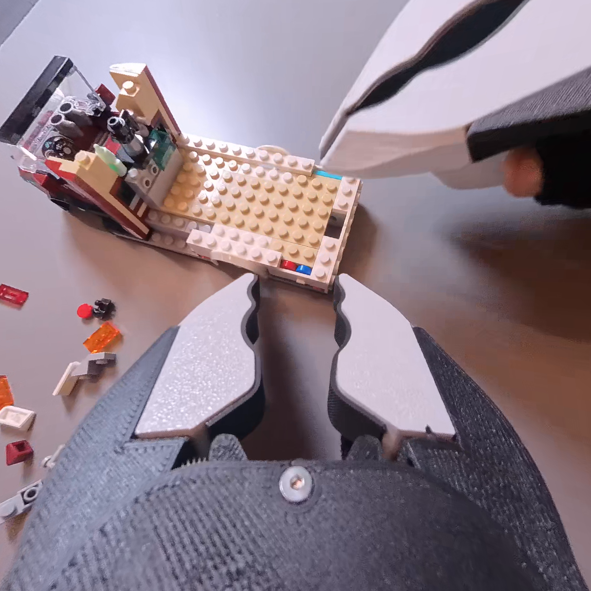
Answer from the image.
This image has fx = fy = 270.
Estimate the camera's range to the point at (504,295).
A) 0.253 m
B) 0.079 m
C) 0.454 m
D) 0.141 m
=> D
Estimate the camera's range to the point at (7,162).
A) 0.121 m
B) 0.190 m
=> B
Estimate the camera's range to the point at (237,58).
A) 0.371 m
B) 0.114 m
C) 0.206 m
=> C
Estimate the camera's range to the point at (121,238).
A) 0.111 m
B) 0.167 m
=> B
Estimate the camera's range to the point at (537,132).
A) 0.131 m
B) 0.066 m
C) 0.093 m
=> B
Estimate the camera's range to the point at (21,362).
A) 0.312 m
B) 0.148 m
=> B
